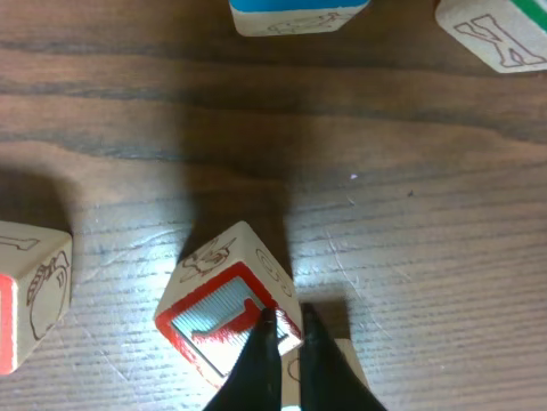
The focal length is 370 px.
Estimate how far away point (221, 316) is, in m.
0.094
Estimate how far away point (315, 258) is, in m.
0.125
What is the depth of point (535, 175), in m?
0.122
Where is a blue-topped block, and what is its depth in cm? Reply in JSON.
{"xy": [324, 18], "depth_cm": 8.6}
